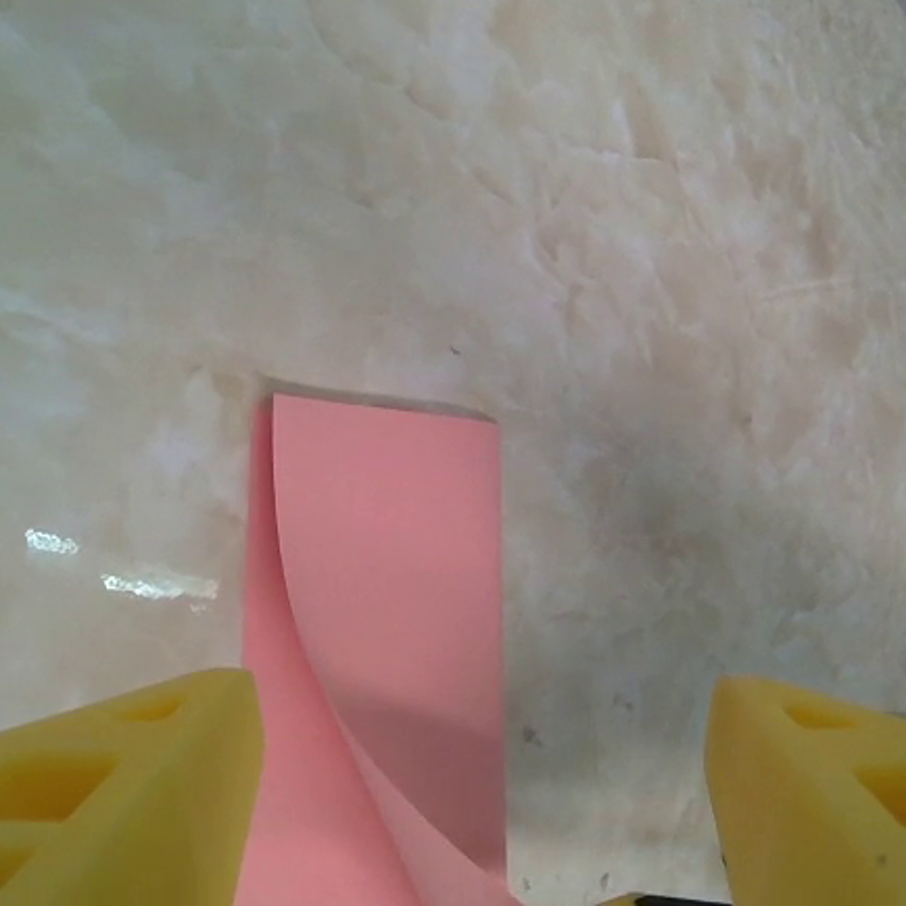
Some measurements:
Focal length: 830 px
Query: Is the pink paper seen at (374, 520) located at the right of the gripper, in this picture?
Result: No
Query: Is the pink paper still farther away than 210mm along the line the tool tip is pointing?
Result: No
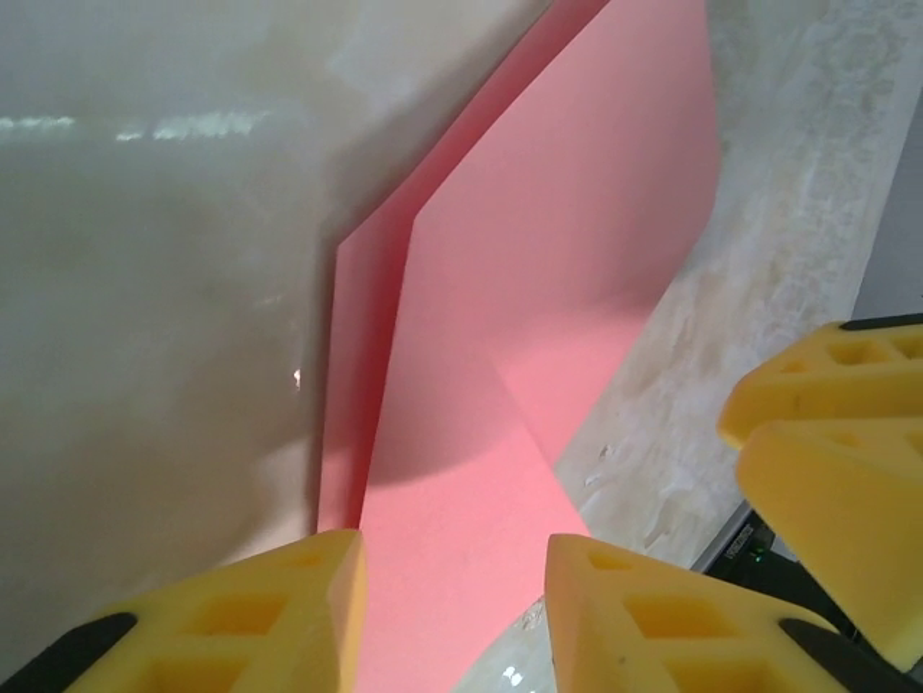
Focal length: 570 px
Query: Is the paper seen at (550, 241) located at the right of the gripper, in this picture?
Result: Yes
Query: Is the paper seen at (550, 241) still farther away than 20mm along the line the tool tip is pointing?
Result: Yes
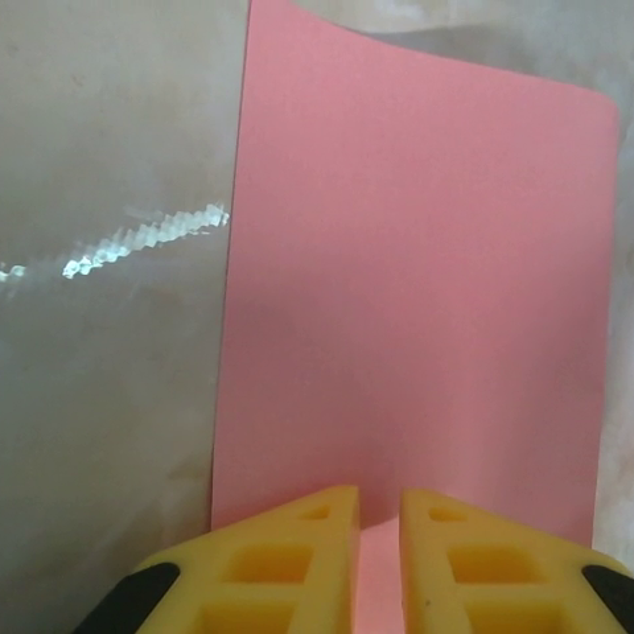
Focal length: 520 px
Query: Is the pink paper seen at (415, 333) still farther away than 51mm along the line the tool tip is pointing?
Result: No
